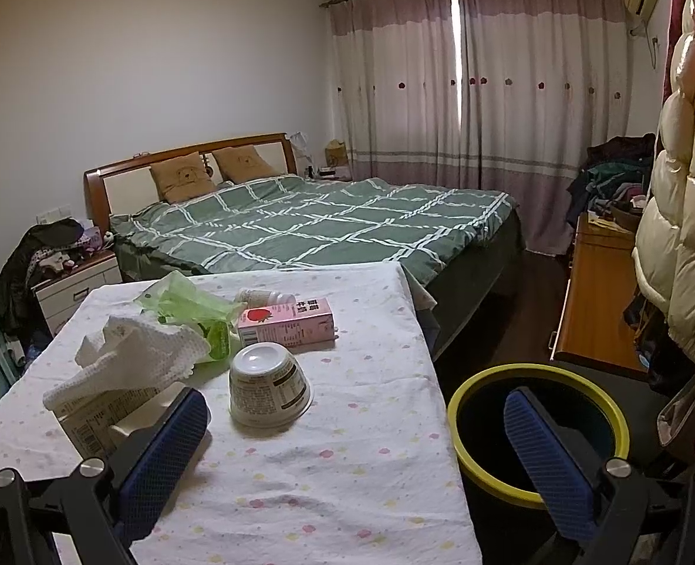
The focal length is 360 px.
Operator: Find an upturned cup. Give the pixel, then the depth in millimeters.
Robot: (270, 383), 322 mm
